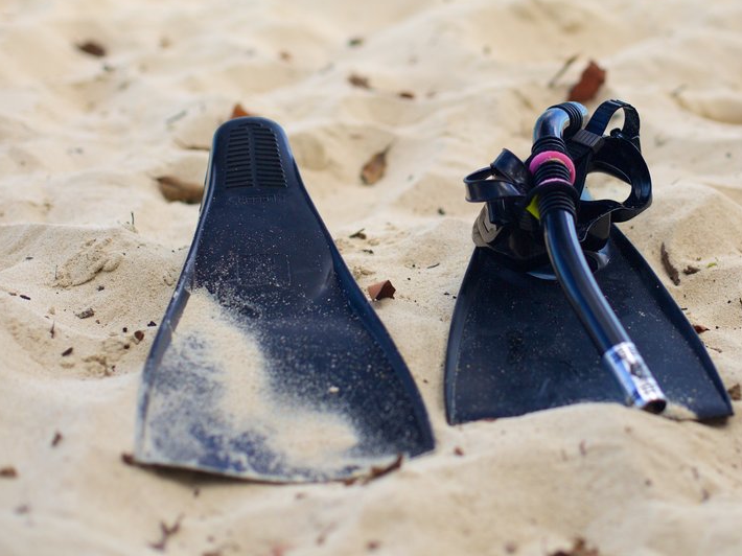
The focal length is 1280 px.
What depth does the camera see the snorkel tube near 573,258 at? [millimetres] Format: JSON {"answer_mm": 1291}
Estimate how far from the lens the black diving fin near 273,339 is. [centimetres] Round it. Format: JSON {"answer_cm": 131}
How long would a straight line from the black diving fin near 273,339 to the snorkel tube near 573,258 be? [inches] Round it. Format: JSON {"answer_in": 12}
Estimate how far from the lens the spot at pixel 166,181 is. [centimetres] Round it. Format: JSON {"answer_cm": 180}
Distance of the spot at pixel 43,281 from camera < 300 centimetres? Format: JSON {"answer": true}
